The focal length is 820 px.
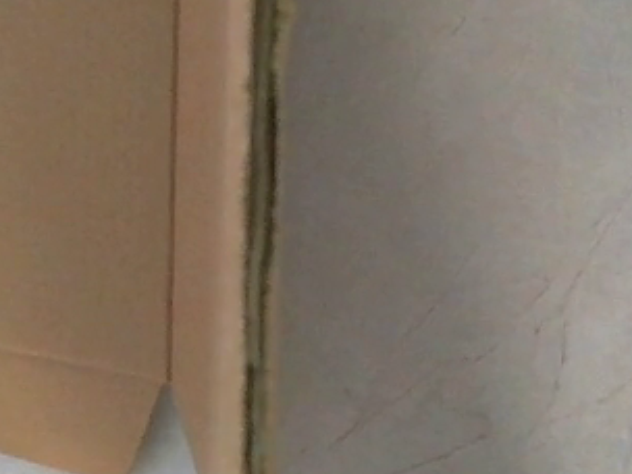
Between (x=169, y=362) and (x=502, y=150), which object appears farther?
(x=169, y=362)

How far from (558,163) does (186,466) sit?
175 millimetres

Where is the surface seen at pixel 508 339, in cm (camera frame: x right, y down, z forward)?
(6.3, 3.4, 27.8)

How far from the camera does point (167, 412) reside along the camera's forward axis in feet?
1.030

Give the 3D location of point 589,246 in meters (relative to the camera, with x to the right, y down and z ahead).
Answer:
(0.088, 0.003, 0.274)

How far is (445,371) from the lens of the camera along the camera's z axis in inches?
11.15

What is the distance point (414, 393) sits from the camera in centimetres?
28.5

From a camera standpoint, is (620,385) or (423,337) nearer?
(620,385)

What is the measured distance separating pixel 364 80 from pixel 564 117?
7.2 centimetres

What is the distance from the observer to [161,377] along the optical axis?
0.313 meters

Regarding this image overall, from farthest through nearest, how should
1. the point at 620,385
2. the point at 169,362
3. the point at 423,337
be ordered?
the point at 169,362, the point at 423,337, the point at 620,385

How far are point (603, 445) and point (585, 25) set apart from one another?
13.8 cm

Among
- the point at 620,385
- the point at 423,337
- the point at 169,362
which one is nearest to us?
the point at 620,385

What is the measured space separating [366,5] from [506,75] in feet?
0.197

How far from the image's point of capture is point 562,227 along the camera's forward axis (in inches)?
10.92

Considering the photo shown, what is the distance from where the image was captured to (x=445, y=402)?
28.2 centimetres

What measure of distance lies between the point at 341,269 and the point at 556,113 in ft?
0.297

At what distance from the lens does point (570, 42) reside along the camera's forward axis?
0.935ft

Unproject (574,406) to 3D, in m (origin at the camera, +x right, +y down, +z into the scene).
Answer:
(0.082, 0.054, 0.269)

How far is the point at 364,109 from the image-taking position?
30.6cm

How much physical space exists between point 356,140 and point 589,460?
0.134m

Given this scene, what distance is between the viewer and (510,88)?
0.290 m

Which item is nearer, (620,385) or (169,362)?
(620,385)
